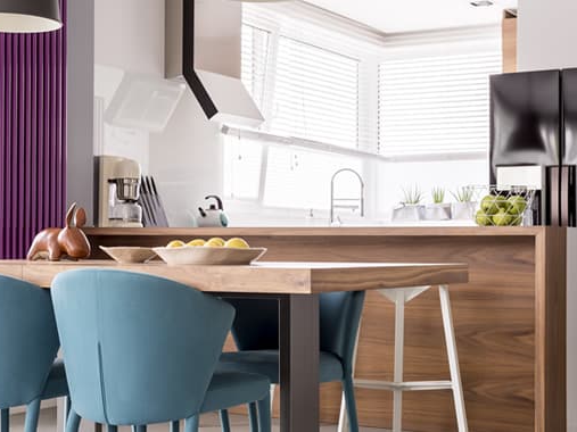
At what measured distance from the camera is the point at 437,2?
7626 millimetres

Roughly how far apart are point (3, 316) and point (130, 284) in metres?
0.47

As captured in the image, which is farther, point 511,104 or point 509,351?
point 511,104

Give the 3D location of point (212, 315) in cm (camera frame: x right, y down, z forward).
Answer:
(-18, 23, 244)

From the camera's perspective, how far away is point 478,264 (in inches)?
172

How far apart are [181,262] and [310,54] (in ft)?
17.7

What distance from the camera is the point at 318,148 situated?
7.72 m

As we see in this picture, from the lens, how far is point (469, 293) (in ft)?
14.4

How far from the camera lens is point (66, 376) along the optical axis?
266 cm

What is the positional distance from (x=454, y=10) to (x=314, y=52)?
1.06 metres

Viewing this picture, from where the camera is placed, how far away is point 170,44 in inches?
237

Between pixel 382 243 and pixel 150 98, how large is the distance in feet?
6.34

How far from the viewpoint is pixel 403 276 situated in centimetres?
267

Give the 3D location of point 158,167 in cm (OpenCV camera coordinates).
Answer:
(-74, -27, 596)

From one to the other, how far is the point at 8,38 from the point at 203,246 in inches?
98.5

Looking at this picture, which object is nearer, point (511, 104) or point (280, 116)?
point (511, 104)

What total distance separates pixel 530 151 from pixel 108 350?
3947 millimetres

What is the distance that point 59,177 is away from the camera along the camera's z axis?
506cm

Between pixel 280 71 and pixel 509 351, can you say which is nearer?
pixel 509 351

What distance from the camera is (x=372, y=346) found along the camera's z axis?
462 centimetres

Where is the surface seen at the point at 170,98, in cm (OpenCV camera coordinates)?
(-68, -67, 602)

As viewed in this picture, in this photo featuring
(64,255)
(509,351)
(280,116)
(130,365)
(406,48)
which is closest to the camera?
(130,365)

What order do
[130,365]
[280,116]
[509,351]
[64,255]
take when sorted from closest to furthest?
[130,365] < [64,255] < [509,351] < [280,116]
